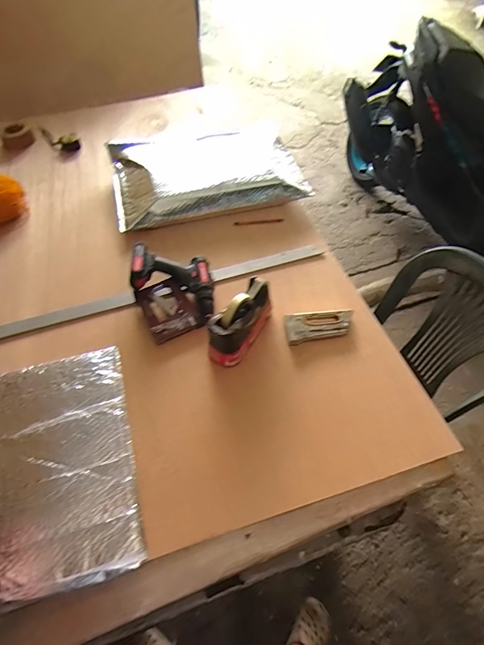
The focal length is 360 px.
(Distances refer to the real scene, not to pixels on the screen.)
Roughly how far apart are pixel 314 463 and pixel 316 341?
0.921 ft

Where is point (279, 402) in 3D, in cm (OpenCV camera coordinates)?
(8.1, 17.6, 79.2)

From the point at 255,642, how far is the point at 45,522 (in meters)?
0.92

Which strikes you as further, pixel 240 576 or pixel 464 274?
pixel 464 274

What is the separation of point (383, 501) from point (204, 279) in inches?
24.53

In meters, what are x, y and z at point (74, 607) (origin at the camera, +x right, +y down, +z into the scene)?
(-0.269, 0.457, 0.582)

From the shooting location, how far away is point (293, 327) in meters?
0.89

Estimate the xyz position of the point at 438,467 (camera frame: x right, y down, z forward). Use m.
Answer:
(0.390, 0.288, 0.720)

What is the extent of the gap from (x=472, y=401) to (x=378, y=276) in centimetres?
118.8

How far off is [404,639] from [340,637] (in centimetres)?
19.6

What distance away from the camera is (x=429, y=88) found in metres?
1.86

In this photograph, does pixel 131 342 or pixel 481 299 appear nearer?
pixel 131 342

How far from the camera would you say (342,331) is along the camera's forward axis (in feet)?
2.90

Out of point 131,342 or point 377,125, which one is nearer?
point 131,342

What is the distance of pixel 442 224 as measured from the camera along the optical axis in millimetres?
1900

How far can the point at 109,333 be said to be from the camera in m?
0.90

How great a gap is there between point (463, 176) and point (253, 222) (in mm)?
1170

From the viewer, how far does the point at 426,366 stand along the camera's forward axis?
1193mm

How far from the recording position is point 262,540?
2.115 feet

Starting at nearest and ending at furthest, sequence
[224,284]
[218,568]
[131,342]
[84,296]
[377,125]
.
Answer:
[218,568] < [131,342] < [224,284] < [84,296] < [377,125]

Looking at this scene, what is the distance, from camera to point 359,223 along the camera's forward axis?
7.600ft

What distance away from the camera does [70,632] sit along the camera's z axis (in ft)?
1.86

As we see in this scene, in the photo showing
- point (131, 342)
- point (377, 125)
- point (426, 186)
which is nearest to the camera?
point (131, 342)
